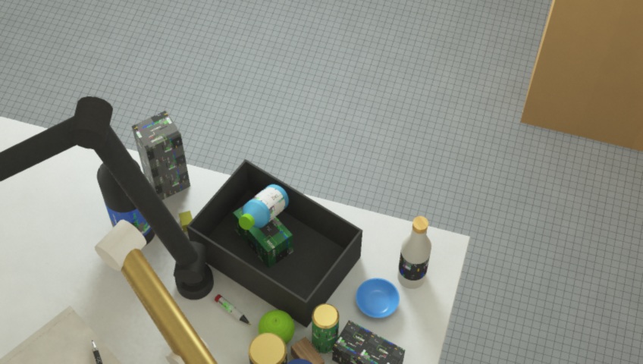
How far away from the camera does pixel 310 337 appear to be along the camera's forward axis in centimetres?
221.1

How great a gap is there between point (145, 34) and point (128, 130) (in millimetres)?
384

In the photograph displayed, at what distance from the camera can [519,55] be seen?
11.564ft

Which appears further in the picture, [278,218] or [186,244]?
[278,218]

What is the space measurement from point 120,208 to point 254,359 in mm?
409

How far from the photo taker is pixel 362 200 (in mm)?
3236

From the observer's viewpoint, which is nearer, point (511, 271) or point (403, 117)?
point (511, 271)

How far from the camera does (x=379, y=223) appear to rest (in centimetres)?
235.1

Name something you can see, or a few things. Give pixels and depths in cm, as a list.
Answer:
- box (266, 240): 223.9 cm
- bowl (377, 297): 225.4 cm

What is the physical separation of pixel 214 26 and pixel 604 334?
1587 mm

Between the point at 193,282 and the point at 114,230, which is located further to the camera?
the point at 193,282

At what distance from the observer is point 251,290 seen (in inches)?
88.90

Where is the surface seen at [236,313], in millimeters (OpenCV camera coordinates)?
(-174, 271, 2220)

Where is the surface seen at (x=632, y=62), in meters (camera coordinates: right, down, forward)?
(0.867, -0.333, 3.008)

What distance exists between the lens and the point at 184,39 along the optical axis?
11.658 ft

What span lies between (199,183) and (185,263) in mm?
302

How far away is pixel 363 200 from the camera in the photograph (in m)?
3.236

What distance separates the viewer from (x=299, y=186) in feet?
10.700
